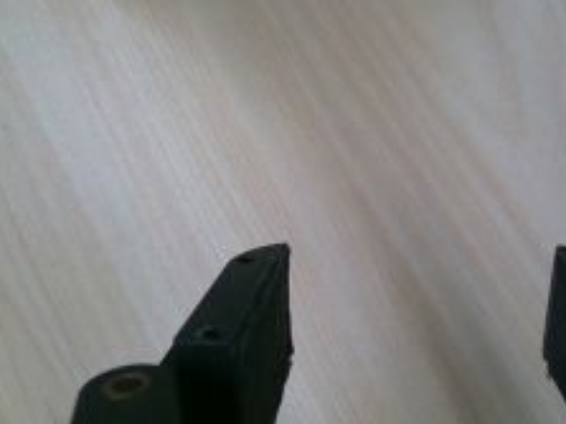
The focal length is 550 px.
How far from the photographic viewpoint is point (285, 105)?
177 mm

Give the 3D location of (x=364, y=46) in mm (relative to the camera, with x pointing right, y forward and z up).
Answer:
(26, 173, 51)

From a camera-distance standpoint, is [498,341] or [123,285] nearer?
[498,341]

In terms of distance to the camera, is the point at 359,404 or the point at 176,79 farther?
the point at 176,79

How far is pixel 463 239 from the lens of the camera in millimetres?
161

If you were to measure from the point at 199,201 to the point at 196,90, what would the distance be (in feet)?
0.117

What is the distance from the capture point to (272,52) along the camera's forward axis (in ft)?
0.589

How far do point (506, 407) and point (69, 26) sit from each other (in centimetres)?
18.3

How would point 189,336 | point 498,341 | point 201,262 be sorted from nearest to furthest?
point 189,336 → point 498,341 → point 201,262

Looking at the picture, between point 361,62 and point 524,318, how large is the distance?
3.67 inches

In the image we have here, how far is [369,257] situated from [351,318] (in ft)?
0.064

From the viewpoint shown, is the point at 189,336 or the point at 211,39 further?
the point at 211,39

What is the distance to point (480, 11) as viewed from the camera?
6.57 inches

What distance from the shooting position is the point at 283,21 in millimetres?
180

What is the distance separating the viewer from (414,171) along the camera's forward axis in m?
0.166

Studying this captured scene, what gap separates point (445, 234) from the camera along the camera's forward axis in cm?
16.2

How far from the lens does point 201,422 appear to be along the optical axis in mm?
74

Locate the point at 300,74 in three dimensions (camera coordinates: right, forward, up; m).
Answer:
(0.006, 0.177, 0.043)

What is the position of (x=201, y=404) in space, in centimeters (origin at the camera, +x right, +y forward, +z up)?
(-1.0, 7.3, -2.5)

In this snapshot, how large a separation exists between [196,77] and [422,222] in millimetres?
85

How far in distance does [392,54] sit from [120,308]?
117 mm

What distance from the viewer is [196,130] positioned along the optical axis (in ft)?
0.598

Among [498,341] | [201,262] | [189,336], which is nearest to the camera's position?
[189,336]
